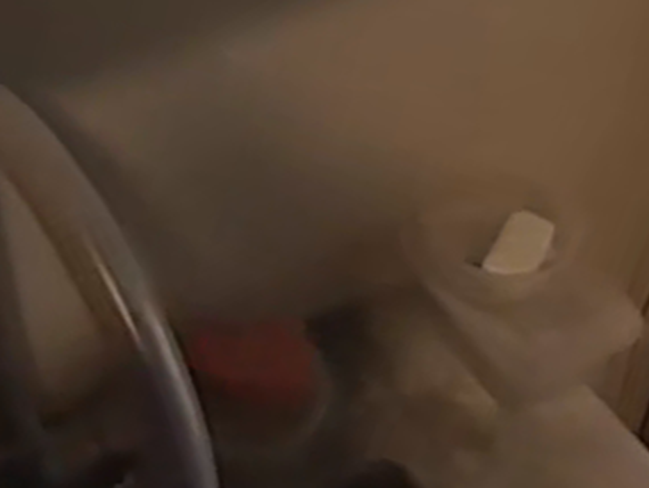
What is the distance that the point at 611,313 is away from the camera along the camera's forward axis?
0.919 metres

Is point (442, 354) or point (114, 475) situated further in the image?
point (442, 354)

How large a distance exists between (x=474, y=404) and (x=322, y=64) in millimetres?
262

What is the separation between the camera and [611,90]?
107.0 cm

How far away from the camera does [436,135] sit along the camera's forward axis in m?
1.039

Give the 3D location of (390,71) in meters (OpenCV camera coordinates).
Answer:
(0.047, -0.123, 0.981)

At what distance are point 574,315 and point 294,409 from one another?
201mm

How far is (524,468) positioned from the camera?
2.841ft

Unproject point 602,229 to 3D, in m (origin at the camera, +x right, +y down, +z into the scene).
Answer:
(0.229, -0.011, 1.135)

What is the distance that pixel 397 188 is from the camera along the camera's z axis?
41.01 inches

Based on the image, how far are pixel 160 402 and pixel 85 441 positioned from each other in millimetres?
354

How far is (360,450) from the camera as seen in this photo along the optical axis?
0.918 meters

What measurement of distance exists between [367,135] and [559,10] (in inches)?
6.48

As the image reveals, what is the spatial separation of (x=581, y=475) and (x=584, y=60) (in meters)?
0.341

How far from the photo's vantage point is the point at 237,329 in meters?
0.873

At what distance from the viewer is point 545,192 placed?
1.102m

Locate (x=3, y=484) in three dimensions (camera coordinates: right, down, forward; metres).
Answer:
(-0.197, 0.147, 0.796)

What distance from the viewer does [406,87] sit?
998 millimetres

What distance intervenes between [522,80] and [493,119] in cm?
3.6
